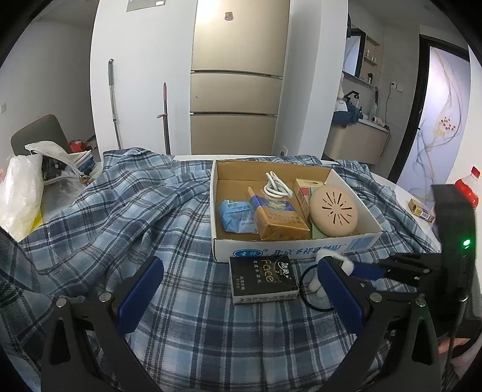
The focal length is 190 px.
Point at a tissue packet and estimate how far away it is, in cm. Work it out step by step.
Position in the image: (236, 215)
Edges: (237, 232), (238, 201)
Span in pixels = √((238 - 237)² + (232 - 201)²) = 31 px
Actual span ≈ 4.1 cm
Depth = focal length × actual span / span in pixels = 190 × 4.1 / 31 = 25.1 cm
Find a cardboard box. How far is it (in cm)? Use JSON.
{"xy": [231, 177], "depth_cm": 33.9}
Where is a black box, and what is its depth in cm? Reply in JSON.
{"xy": [258, 279], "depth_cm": 16.6}
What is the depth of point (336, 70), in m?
0.94
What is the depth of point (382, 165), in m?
1.63
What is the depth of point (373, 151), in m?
1.43
